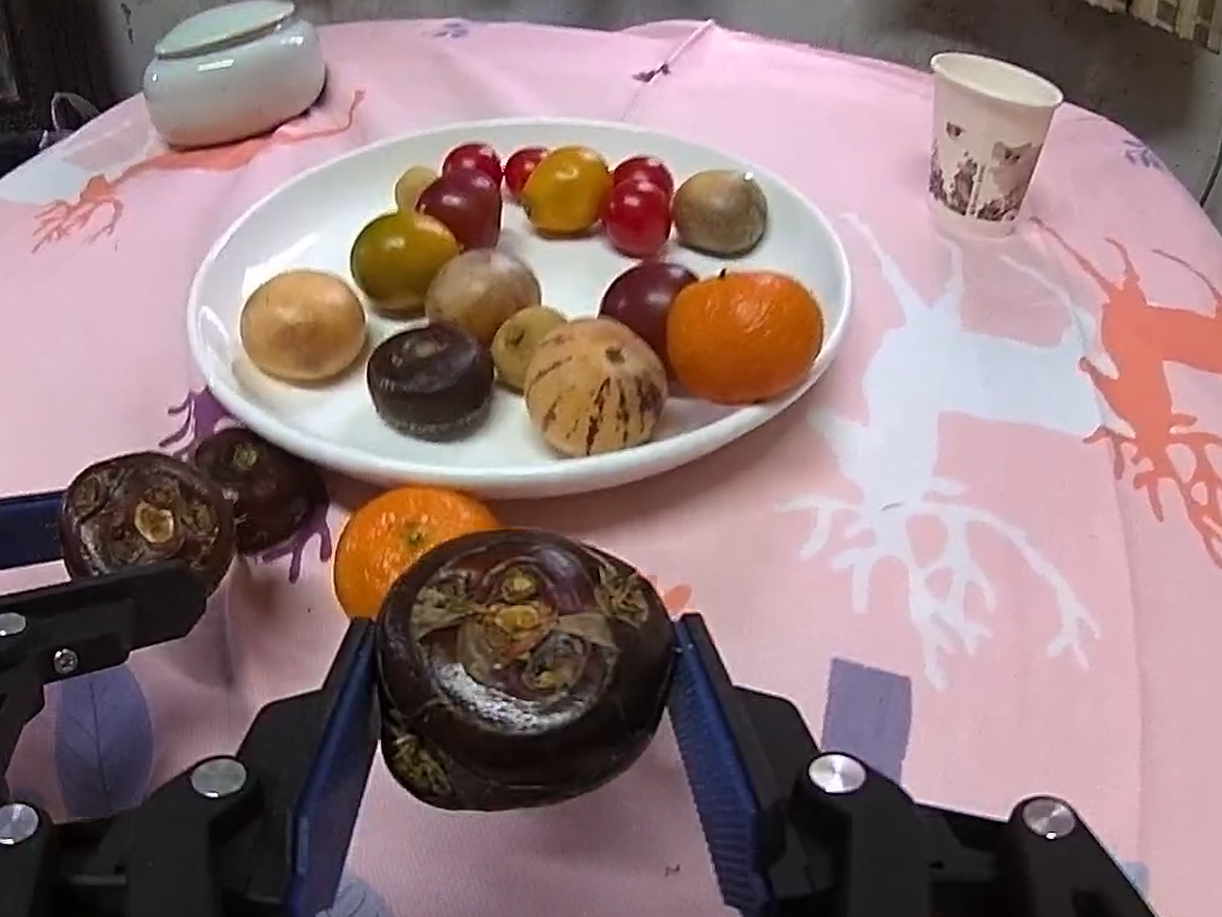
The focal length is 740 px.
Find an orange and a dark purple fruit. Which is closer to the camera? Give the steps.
Orange: pixel (745, 332), depth ≈ 19.0 cm
Dark purple fruit: pixel (525, 648), depth ≈ 10.3 cm
Compare the depths: 10.3 < 19.0
Closer: dark purple fruit
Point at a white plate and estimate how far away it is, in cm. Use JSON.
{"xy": [303, 224], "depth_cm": 32.4}
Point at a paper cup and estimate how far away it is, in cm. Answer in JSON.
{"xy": [992, 110], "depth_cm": 27.5}
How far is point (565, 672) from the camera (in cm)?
10.0
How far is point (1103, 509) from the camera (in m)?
0.197
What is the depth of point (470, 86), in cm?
46.5
